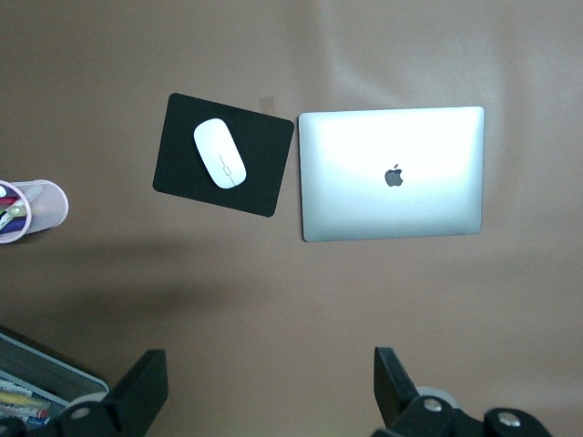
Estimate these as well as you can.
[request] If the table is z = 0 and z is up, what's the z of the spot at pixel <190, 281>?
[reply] 0.0 centimetres.
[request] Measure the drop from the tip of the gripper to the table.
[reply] 43.7 centimetres.
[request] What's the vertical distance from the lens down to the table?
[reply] 59.1 centimetres.
